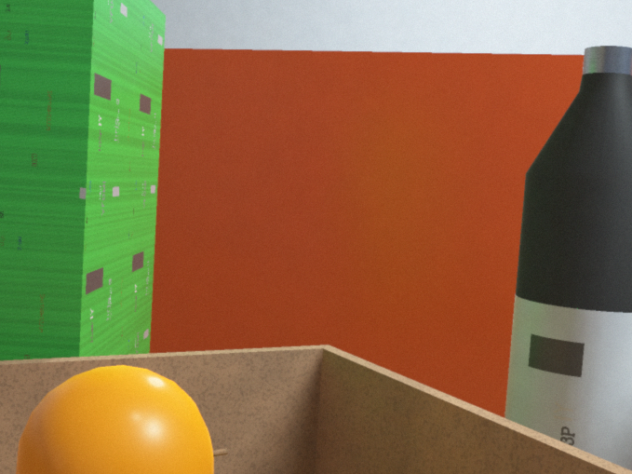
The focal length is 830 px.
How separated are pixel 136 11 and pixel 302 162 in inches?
17.53

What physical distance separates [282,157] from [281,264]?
125 millimetres

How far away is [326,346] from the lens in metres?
0.500

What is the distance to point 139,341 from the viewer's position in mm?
606

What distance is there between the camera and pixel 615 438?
48.4cm

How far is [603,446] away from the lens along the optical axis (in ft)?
1.587

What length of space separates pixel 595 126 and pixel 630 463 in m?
0.201

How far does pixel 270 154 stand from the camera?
978 mm

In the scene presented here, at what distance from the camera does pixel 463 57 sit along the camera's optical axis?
0.902 m

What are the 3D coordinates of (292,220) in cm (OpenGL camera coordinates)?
(-2.7, 2.0, -97.3)

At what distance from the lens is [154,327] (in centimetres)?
103.8

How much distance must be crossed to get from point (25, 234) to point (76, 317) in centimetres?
5.3

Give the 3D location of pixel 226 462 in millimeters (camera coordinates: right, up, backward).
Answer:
(-51, -128, -471)

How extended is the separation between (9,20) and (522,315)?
1.114 feet

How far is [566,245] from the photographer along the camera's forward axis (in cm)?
48.4

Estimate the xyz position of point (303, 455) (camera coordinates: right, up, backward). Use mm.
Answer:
(-7, -131, -496)

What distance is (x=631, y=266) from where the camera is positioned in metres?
0.477

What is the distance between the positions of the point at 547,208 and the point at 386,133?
1.489ft
